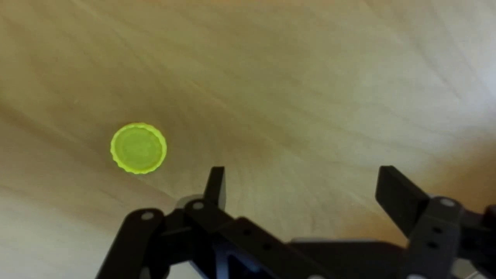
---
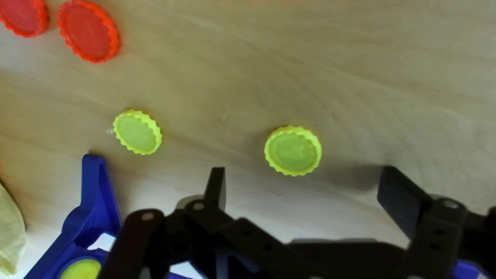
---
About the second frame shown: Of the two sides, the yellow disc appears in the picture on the left.
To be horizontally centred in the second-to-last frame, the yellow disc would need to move right.
